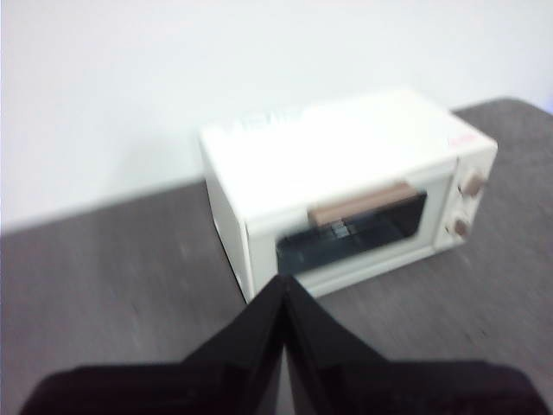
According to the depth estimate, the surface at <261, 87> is 0.76 meters from the camera.
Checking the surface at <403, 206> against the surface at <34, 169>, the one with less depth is the surface at <403, 206>.
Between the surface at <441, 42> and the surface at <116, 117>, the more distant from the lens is the surface at <441, 42>.
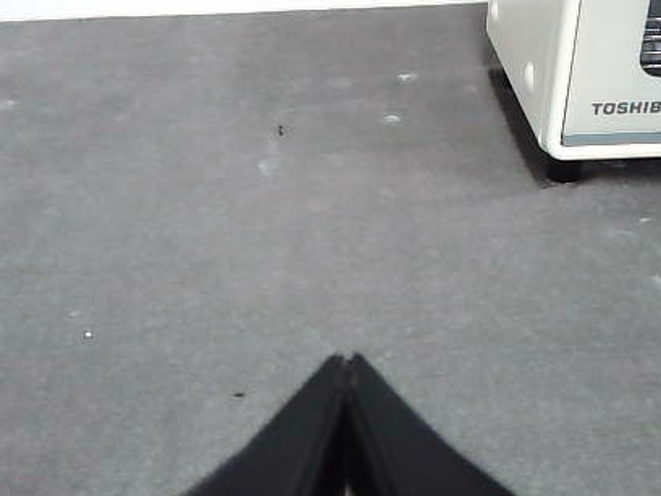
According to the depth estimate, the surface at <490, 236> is 0.38 meters from the camera.
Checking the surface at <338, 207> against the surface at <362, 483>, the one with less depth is the surface at <362, 483>.
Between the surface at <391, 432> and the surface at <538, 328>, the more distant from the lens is the surface at <538, 328>.
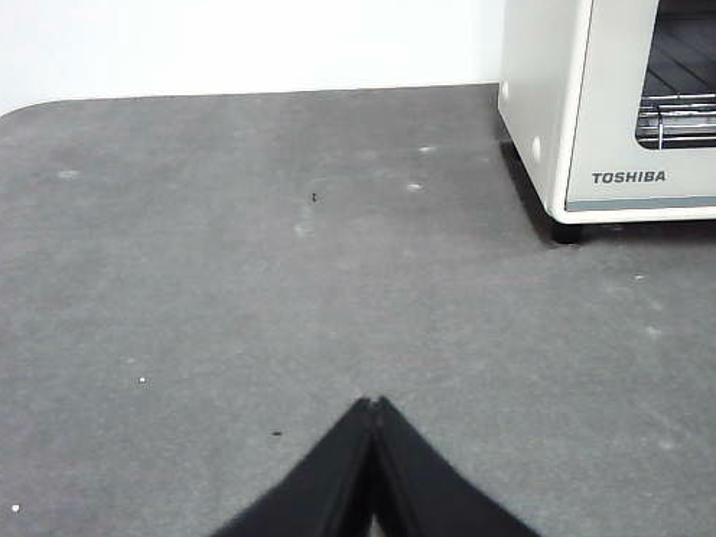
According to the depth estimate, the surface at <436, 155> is 0.55 meters from the camera.
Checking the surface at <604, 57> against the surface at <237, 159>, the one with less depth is the surface at <604, 57>.
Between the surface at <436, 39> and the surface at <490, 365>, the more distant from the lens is the surface at <436, 39>.
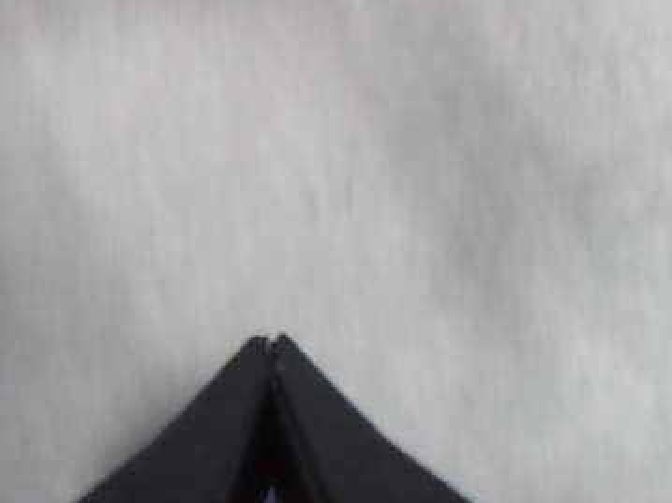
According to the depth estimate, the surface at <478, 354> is 0.45 meters from the camera.
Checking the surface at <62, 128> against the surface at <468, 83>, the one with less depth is the surface at <62, 128>.
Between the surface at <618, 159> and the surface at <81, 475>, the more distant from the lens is the surface at <618, 159>.
